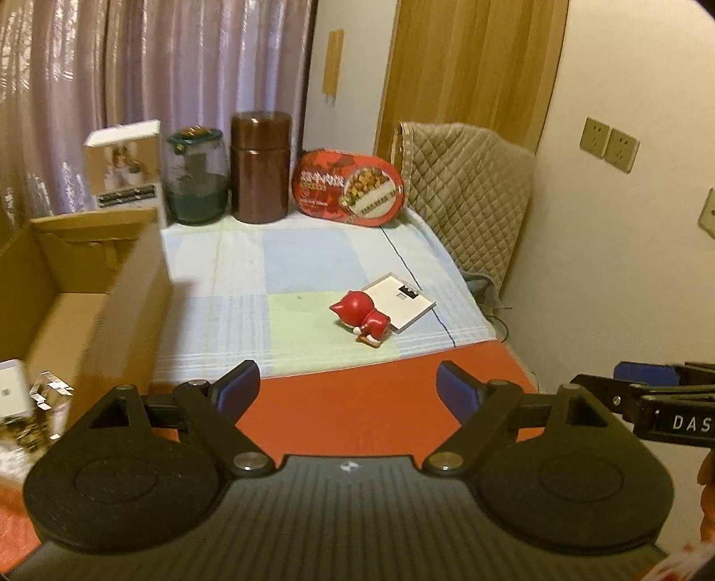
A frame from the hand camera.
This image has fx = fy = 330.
[request] What's the depth to the red figurine at (362, 318)?
Options: 222 millimetres | 389 millimetres | 681 millimetres
[reply] 389 millimetres
[request] From the camera, how far is the flat white card at (398, 305)?
Options: 455 millimetres | 789 millimetres
[reply] 455 millimetres
[request] From where the camera sits, does the surface at (149, 346) lie nearer than the surface at (391, 27)?
Options: Yes | No
[reply] Yes
[request] Need to know if the surface at (228, 358) is further from the camera than the surface at (447, 119).
Options: Yes | No
[reply] No
[request] Give me the depth of the surface at (550, 35).
Options: 123 millimetres | 575 millimetres | 1240 millimetres | 266 millimetres
[reply] 575 millimetres
[request] how far apart the surface at (149, 346) and the red figurine at (362, 318)
Options: 245 millimetres | 352 millimetres
[reply] 245 millimetres
